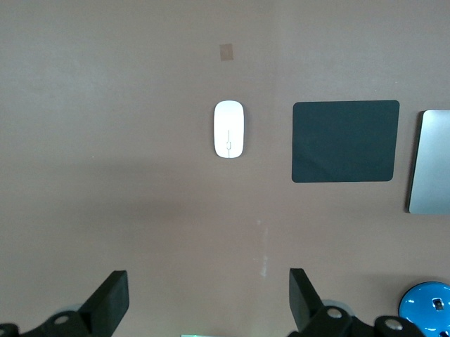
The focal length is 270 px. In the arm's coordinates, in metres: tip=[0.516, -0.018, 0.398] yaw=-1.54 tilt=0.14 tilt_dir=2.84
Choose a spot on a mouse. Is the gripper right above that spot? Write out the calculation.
Mouse: pixel (228, 129)
Where the gripper would land: (231, 159)
Offset right in the image ≈ -0.004 m
Offset up in the image ≈ 0.061 m
Image right, in the arm's axes = (cos(yaw), sin(yaw)) = (cos(-1.54), sin(-1.54)) = (0.031, -1.000)
Image up, in the arm's axes = (-sin(yaw), cos(yaw)) = (1.000, 0.031)
Move = offset right × image right + offset up × image up = -0.004 × (0.031, -1.000) + 0.061 × (1.000, 0.031) = (0.061, 0.006) m
New position = tip + move = (0.516, -0.018) + (0.061, 0.006) = (0.577, -0.012) m
Length of the move = √(0.061² + 0.006²) = 0.061 m
Lined up (within 0.02 m)? 0.061 ≥ 0.02, so no
